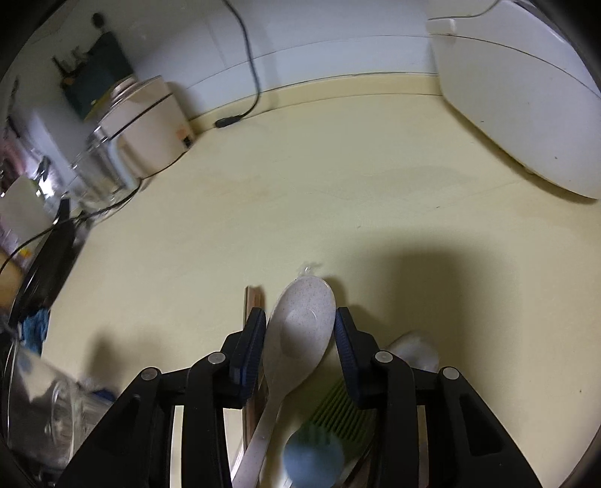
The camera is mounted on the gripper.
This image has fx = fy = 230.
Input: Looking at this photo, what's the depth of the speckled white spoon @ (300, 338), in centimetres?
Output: 11.3 centimetres
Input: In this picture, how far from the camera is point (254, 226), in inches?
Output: 7.9 inches
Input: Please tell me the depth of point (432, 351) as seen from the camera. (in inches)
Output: 3.9 inches
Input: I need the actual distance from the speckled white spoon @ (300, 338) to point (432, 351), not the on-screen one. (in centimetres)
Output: 7.0 centimetres
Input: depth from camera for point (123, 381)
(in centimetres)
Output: 13.9 centimetres
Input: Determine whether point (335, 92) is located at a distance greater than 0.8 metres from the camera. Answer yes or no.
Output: no
